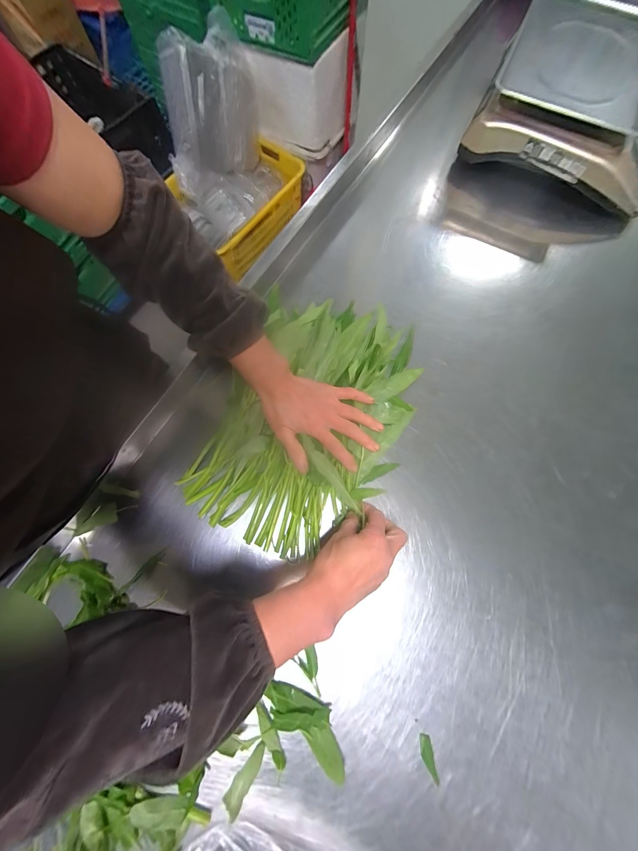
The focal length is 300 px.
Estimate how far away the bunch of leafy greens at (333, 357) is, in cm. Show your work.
Opposite edges: (381, 309), (259, 549)
Real span: about 37.7 cm
Apparent span = sqrt((381 - 259)^2 + (549 - 309)^2) = 269 px
Depth = focal length * real span / apparent span = 300 * 37.7 / 269 = 42.0 cm
